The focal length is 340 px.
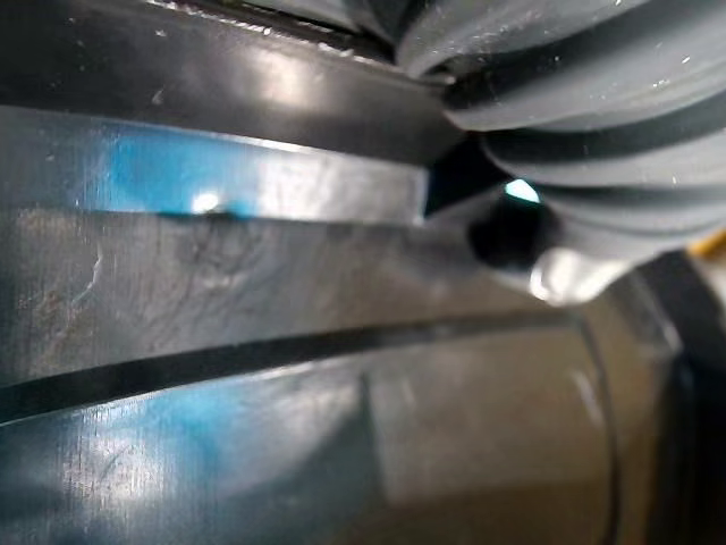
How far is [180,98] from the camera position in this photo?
3.08 inches

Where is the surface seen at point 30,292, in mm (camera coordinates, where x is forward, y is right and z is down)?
(74, -75, 2)

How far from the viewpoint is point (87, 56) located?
0.07m

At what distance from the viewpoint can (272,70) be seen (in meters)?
0.07

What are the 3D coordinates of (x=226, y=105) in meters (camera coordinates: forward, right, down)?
(0.081, -0.035, -0.042)

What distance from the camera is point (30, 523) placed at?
0.207 ft

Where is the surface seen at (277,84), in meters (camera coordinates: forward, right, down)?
(0.075, -0.021, -0.043)

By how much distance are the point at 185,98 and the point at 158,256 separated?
1.49 inches

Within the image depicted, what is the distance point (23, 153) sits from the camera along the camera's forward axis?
0.250ft

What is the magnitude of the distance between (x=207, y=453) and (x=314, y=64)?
9.2 centimetres

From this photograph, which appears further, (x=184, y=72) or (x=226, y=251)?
(x=226, y=251)

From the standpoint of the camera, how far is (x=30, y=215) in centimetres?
7.6

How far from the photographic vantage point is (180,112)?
0.271 feet

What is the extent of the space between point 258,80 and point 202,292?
5.3cm

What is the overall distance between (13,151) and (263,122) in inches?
2.19

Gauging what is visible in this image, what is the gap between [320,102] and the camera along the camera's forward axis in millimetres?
80

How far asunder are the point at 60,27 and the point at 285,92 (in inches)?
1.61

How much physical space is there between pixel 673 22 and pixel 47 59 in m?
0.11

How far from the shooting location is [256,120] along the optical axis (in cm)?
8.7
